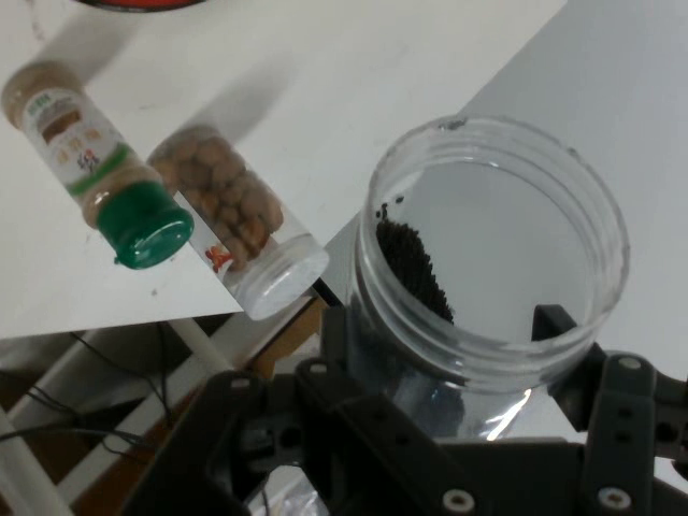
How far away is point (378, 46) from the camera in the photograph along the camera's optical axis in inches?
20.06

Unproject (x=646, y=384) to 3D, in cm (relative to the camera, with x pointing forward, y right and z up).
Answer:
(13.9, 6.4, -2.7)

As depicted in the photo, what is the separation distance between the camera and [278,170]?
0.558 m

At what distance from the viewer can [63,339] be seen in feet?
4.854

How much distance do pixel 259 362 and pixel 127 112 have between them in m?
1.101

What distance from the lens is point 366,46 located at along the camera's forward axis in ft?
1.627

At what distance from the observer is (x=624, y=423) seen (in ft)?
0.377

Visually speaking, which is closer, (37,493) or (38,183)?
(38,183)

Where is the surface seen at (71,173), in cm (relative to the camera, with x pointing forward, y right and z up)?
(28.4, -11.8, 3.6)

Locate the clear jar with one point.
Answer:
(490,269)

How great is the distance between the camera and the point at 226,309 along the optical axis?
2.463 ft

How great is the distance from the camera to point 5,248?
0.388 m

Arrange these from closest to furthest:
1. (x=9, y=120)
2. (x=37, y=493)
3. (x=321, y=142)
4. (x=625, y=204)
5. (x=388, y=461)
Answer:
(x=388, y=461) → (x=9, y=120) → (x=321, y=142) → (x=37, y=493) → (x=625, y=204)

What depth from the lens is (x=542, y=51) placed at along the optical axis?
875mm

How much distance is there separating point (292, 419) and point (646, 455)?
0.067 meters

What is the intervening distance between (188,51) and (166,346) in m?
1.081

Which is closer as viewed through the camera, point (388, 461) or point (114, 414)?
point (388, 461)

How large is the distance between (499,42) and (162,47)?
448 millimetres
